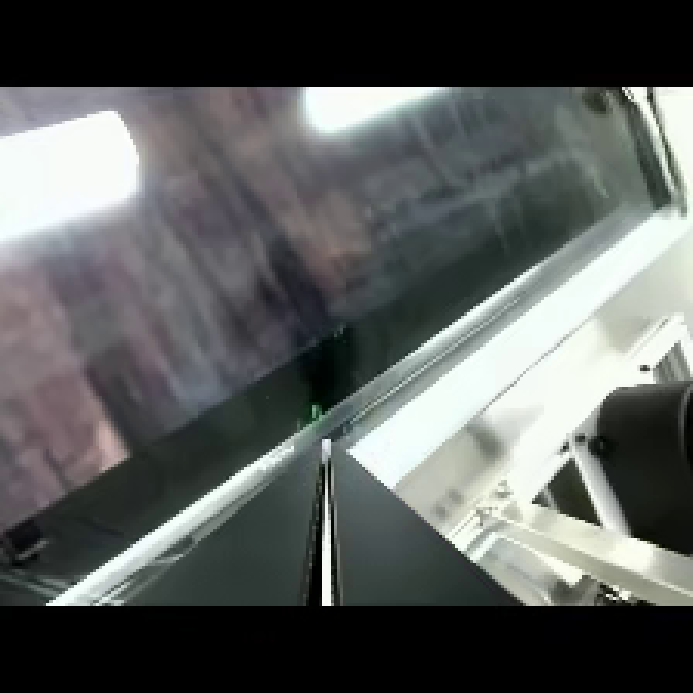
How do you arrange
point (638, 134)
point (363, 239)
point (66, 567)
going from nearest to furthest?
1. point (66, 567)
2. point (363, 239)
3. point (638, 134)

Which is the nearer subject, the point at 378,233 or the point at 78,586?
the point at 78,586

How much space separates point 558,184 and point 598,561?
36.8 centimetres

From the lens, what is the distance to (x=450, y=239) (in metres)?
0.560

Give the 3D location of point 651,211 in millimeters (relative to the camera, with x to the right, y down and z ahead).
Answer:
(333, -149, 755)

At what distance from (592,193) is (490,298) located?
0.191 meters

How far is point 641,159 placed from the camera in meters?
0.753

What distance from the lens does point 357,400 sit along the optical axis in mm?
490

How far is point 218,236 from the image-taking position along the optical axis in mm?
429

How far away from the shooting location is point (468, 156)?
1.907ft

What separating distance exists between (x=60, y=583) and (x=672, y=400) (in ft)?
1.515

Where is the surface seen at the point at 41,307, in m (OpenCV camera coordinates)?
(-0.137, -0.025, 0.362)

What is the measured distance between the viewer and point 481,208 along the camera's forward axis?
23.08 inches

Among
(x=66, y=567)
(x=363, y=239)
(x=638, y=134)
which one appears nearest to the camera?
(x=66, y=567)

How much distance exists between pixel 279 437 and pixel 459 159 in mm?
271

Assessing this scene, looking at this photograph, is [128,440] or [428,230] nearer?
[128,440]

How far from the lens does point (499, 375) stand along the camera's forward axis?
57.8 centimetres

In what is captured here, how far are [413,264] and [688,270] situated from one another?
1.366ft

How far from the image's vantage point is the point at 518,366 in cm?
59.3

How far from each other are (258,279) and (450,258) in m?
0.176

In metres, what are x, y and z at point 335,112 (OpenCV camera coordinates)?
(0.008, -0.165, 0.498)

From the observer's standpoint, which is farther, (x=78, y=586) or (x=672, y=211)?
(x=672, y=211)

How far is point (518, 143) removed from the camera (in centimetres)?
62.5
